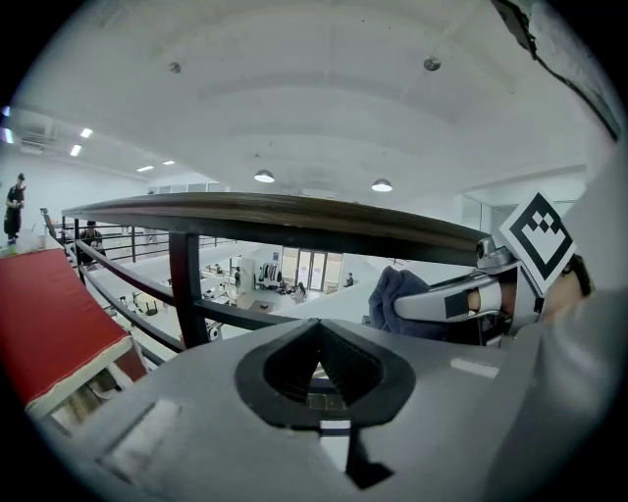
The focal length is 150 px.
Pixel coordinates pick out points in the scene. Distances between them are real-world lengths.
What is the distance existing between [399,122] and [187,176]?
6.67 meters

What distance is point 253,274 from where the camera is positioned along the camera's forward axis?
7574mm

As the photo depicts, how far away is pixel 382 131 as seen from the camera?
2761 mm

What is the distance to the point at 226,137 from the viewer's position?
3105 millimetres

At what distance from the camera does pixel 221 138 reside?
9.841 ft

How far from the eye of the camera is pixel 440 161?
2501 mm

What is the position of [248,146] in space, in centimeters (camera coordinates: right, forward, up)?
(-196.2, 365.9, 294.3)

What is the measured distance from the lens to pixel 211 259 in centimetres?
352.0

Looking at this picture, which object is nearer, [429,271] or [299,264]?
[429,271]

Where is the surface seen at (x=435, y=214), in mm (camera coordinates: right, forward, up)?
(2929, 3043, 803)

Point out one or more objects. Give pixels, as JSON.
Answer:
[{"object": "cloth", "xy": [405, 282]}, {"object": "handrail", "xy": [286, 211]}]

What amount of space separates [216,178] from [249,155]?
4.218 ft

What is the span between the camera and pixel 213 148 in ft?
9.70

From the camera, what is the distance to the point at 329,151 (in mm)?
3893

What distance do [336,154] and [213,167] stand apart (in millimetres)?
3488

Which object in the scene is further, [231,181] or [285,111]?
[231,181]

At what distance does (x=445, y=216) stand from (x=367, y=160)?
269.7 cm
